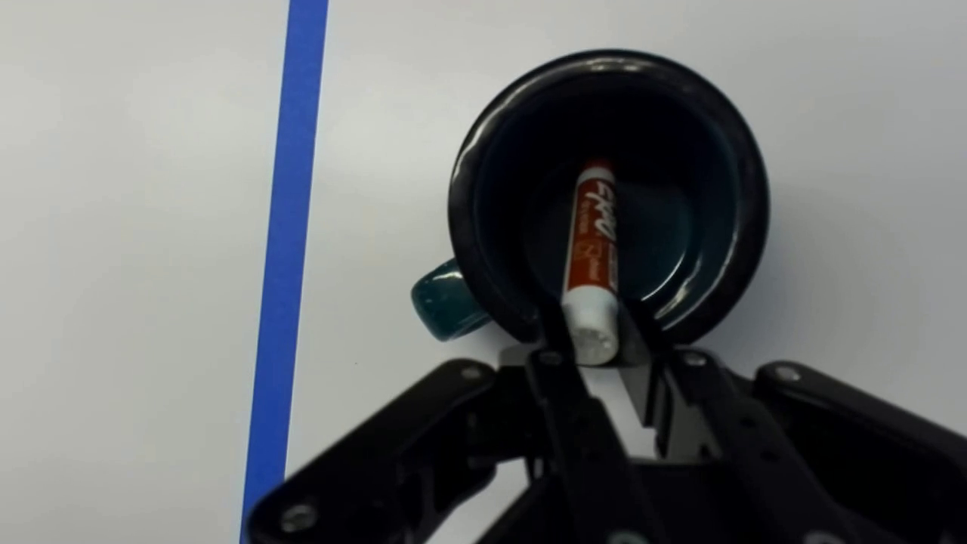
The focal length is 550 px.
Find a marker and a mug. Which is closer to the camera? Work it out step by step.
Marker: at (589, 299), depth ≈ 16.8 cm
Mug: at (619, 106), depth ≈ 19.7 cm
Depths: 16.8 < 19.7
Closer: marker
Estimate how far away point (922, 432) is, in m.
0.10
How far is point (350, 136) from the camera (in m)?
0.30
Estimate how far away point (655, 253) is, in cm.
24.3
